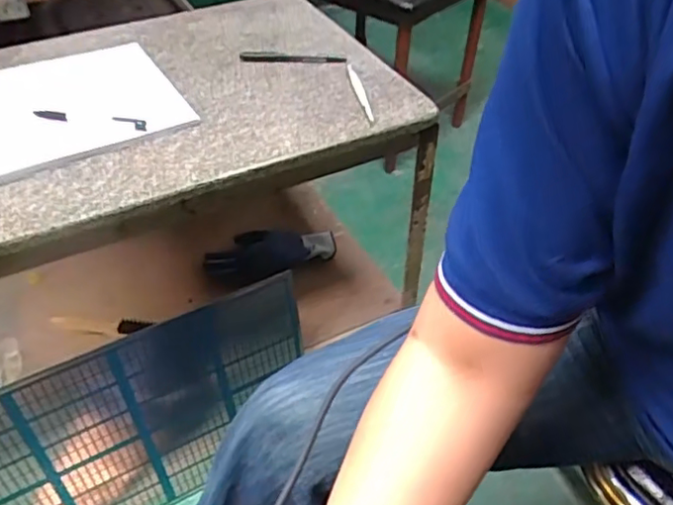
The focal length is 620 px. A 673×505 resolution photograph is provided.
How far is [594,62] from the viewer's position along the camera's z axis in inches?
9.76

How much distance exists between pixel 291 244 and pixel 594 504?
2.063 ft

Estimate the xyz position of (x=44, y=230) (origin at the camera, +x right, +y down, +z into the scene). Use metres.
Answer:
(-0.275, -0.021, 0.580)

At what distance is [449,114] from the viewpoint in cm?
170.2

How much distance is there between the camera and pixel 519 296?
310 millimetres

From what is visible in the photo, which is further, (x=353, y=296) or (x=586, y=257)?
(x=353, y=296)

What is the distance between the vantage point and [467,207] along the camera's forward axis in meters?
0.323

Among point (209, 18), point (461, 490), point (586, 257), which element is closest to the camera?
point (586, 257)

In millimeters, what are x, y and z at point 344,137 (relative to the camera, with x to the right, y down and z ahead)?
(10, -131, 704)

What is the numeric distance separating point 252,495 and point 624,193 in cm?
45.0

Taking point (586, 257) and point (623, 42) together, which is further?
point (586, 257)

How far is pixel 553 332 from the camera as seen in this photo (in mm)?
331

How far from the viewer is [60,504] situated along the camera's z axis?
2.658ft

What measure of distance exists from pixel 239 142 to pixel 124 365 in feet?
1.013

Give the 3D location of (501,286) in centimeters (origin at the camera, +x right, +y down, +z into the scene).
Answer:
(8.3, 1.7, 31.3)

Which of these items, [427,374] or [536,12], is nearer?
[536,12]

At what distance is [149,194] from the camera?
24.40 inches

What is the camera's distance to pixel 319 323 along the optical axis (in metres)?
0.986

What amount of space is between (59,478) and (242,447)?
37.7 cm

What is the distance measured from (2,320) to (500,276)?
0.865 m

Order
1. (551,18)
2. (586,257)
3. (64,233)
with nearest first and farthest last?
(551,18) < (586,257) < (64,233)

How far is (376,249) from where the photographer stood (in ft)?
4.504

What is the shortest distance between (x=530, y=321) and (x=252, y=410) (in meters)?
0.301
